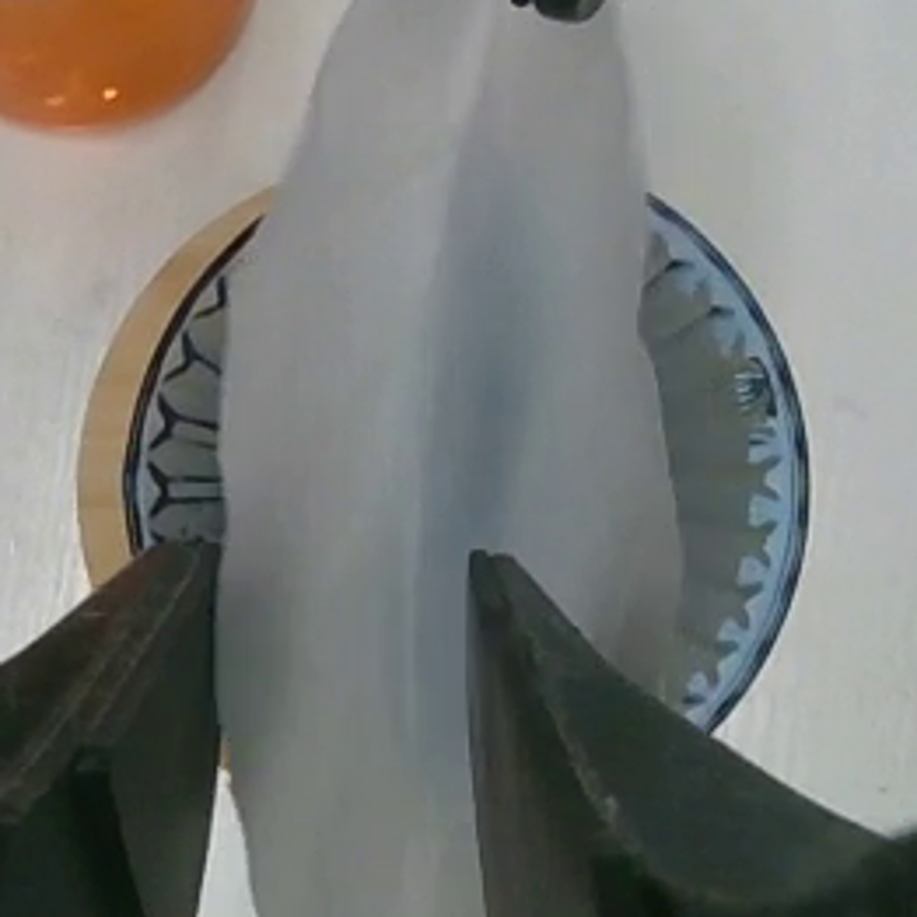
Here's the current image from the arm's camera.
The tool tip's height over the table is 18.7 cm.
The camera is 33.7 cm above the table.
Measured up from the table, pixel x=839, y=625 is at 0.0 cm.
